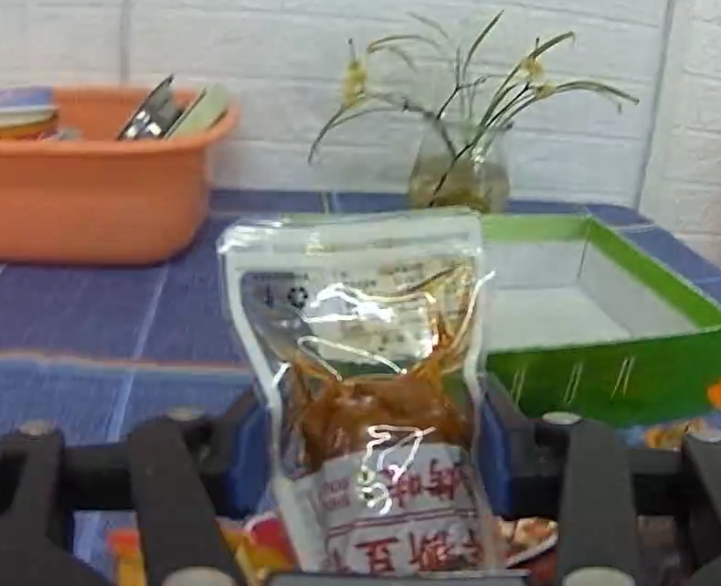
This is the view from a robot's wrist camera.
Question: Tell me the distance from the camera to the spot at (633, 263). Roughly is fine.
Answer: Relative to the camera, the spot at (633, 263) sits at a depth of 512 mm.

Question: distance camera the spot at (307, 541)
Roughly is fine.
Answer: From the viewpoint of this photo, the spot at (307, 541) is 132 mm away.

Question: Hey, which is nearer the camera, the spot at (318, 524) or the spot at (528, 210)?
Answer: Between the spot at (318, 524) and the spot at (528, 210), the one more in the foreground is the spot at (318, 524).

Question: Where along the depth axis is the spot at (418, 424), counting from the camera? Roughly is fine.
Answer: In this image, the depth of the spot at (418, 424) is roughly 135 mm.

